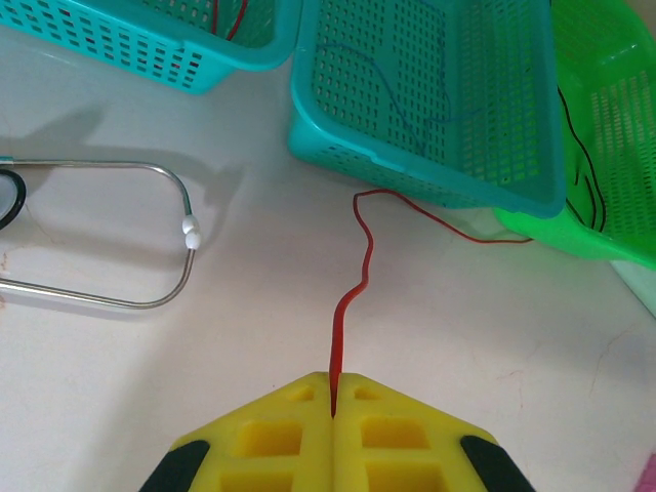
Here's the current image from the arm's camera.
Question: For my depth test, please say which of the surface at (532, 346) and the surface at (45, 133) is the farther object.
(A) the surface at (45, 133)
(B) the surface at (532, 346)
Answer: (B)

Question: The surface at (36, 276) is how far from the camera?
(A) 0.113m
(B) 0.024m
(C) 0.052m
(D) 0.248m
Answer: (D)

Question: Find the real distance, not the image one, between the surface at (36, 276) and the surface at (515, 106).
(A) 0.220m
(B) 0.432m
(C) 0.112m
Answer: (B)

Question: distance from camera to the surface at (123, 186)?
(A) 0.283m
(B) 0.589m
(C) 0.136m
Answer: (A)

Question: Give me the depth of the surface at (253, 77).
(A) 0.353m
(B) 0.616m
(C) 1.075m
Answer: (A)

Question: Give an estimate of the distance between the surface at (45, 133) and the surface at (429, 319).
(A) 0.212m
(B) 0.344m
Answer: (B)

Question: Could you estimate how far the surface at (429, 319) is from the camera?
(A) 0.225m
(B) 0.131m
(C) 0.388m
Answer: (C)

